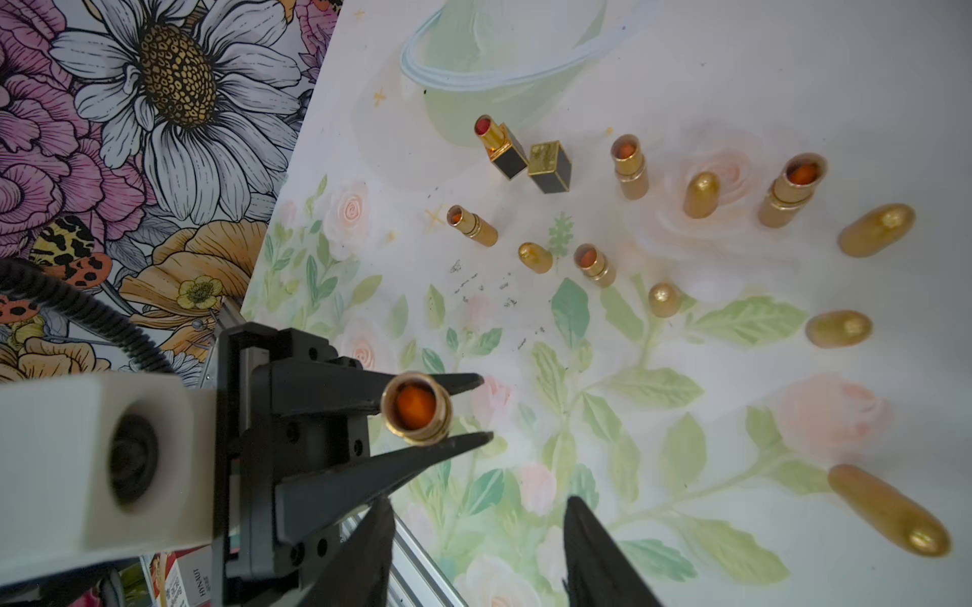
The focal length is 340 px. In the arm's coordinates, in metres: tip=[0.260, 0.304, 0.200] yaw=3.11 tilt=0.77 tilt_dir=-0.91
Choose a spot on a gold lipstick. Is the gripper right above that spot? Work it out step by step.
Gold lipstick: pixel (416, 407)
Where the gripper would land: (614, 412)
Error right in the picture ≈ -0.035 m
Error up in the picture ≈ 0.023 m
Picture right, in the arm's axes = (cos(yaw), sin(yaw)) = (cos(3.11), sin(3.11)) = (-1.000, 0.032)
Picture up, in the arm's axes = (-sin(yaw), cos(yaw)) = (-0.032, -1.000)
Move = error right * picture right + error up * picture up = -0.035 * (-1.000, 0.032) + 0.023 * (-0.032, -1.000) = (0.034, -0.024) m
Target = tip + move = (0.260, 0.304) + (0.034, -0.024) = (0.294, 0.280) m
Length of the move = sqrt(0.034^2 + (-0.024)^2) = 0.042 m
Lined up (within 0.02 m)? 0.042 >= 0.02, so no
